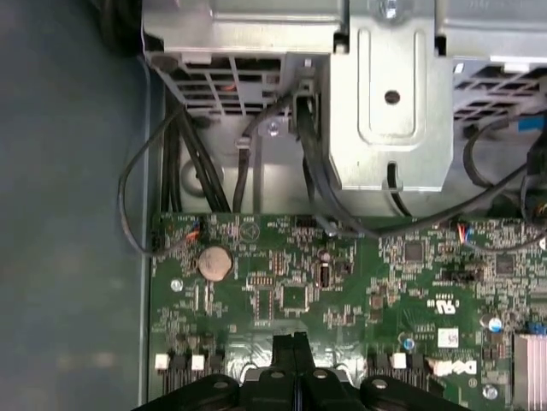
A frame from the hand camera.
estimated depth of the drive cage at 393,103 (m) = 0.13
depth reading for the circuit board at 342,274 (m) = 0.21
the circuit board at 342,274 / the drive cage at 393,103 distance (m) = 0.11
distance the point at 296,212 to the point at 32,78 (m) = 0.16
